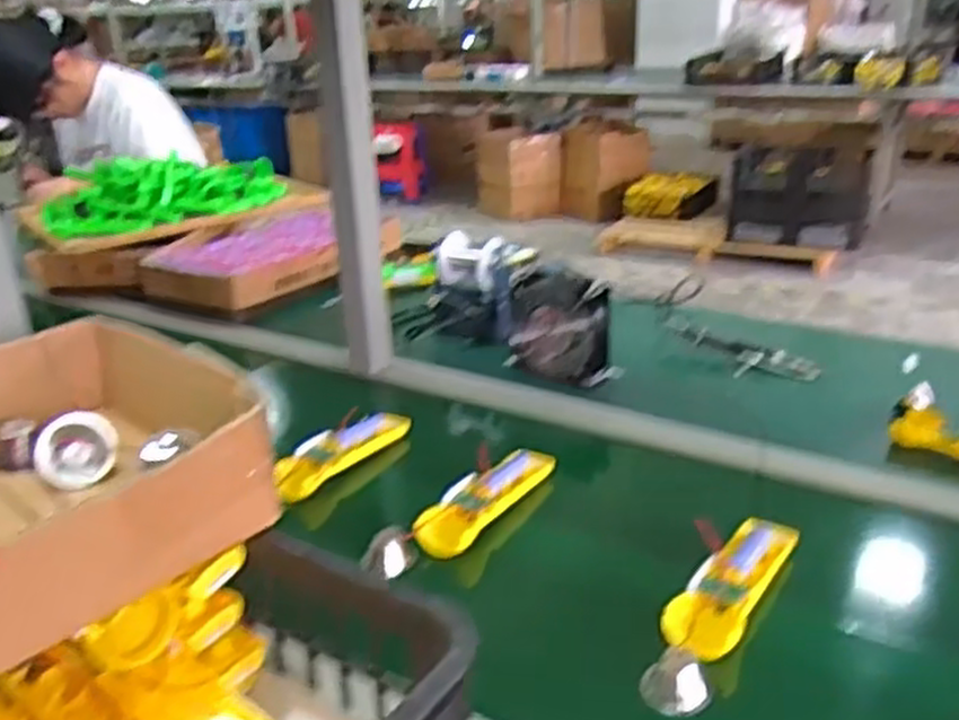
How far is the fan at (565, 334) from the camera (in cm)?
103.1
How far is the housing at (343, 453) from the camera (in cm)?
87.3
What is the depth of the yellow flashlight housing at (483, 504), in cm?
78.9
